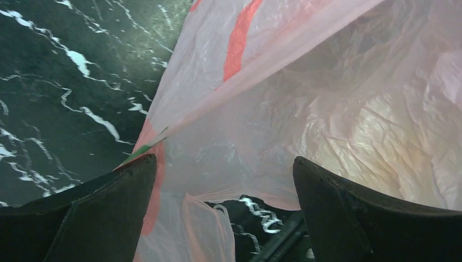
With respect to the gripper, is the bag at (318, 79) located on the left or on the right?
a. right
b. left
a. right

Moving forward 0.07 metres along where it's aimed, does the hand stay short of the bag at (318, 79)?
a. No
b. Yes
b. Yes

